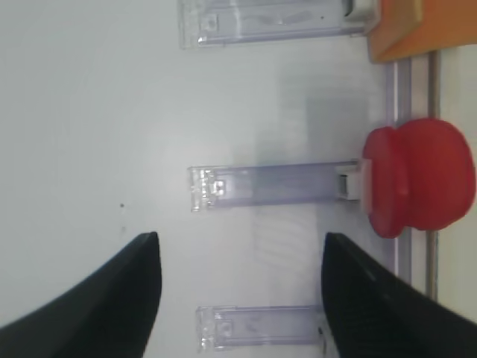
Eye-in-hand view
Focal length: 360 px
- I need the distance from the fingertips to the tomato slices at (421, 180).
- 173 millimeters
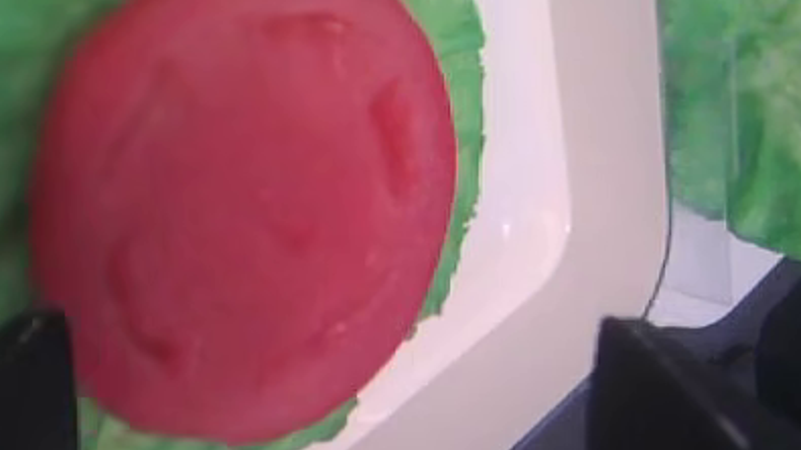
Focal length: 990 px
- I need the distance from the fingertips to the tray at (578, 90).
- 162 millimeters
